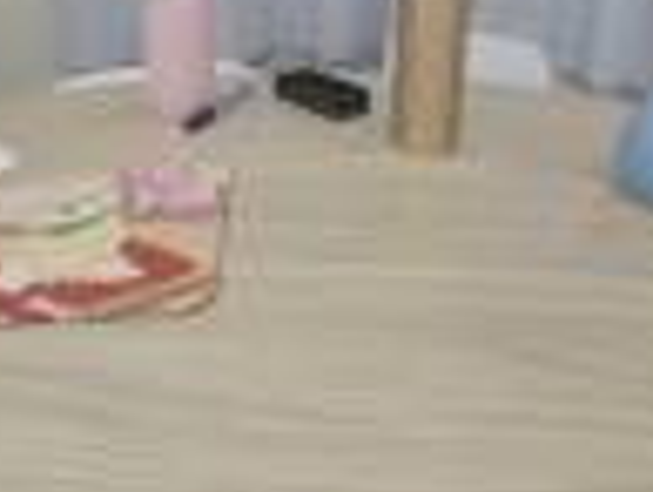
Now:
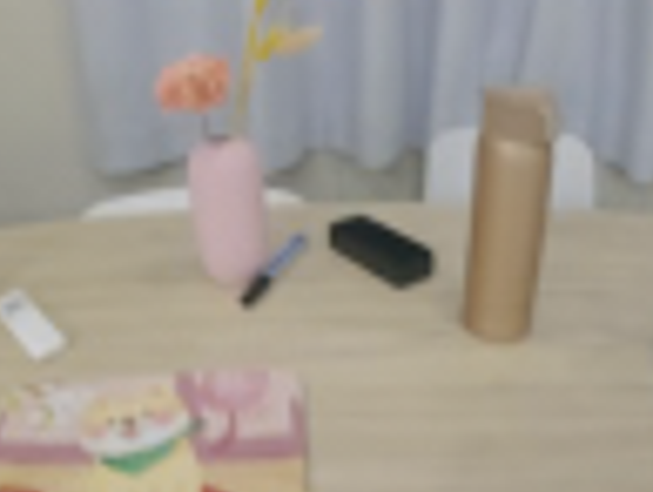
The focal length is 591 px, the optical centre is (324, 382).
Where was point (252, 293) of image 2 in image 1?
[196, 121]
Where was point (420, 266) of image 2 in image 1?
[357, 104]
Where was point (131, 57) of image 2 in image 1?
out of view
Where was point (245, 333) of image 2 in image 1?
[185, 147]
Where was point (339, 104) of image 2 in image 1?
[301, 4]
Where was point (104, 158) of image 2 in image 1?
[75, 56]
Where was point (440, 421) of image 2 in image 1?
[360, 199]
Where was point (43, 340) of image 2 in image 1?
[0, 162]
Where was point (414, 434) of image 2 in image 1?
[332, 206]
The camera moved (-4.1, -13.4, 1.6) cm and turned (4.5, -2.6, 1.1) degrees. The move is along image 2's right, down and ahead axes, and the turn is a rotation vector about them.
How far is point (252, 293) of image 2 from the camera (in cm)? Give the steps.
In image 1: (196, 121)
Lens distortion: too large to triangulate
Depth by eye ~ 55.2 cm
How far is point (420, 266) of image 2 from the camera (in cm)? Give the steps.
In image 1: (357, 104)
Lens distortion: too large to triangulate
Depth by eye ~ 56.6 cm
